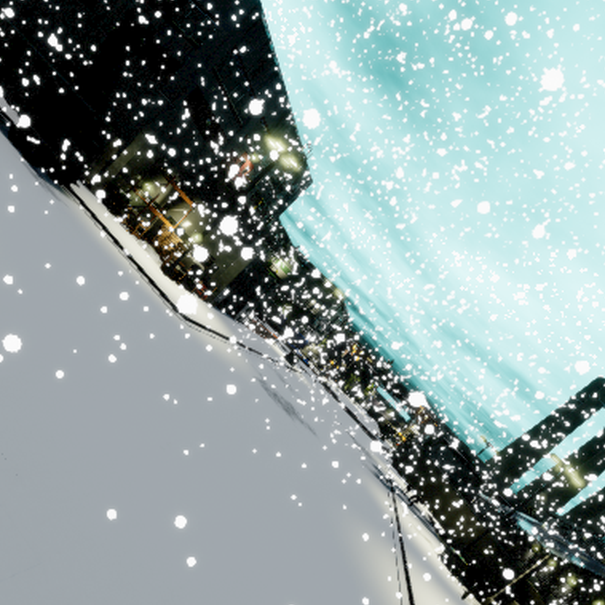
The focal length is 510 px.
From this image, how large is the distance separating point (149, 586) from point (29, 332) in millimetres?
5744

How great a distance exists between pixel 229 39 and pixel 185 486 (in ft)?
98.6

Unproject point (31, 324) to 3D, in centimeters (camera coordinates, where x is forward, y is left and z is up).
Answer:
(995, 565, -47)

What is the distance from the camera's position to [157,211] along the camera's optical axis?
36125mm

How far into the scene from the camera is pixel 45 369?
8909mm

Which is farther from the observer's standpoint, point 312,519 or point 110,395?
point 312,519

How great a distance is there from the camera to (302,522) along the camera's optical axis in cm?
1482

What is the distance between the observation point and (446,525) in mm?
41389

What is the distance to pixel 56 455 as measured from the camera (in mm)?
7009

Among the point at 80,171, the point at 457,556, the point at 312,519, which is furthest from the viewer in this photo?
the point at 457,556

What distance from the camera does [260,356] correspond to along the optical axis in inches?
1628

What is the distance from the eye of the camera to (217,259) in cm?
3876

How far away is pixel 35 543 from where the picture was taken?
5.23 m

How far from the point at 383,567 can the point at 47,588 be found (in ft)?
55.7

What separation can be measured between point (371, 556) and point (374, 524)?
20.0 feet

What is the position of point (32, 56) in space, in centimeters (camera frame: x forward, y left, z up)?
(2527, 1326, 1175)

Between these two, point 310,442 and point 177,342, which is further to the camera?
point 310,442

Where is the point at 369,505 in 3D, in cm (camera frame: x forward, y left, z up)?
(2807, -366, -1150)

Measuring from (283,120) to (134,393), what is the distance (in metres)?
36.7

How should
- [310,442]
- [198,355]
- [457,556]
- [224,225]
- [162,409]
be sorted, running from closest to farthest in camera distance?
1. [224,225]
2. [162,409]
3. [198,355]
4. [310,442]
5. [457,556]

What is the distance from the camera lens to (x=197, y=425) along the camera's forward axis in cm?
1381

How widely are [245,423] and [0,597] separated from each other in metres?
14.6
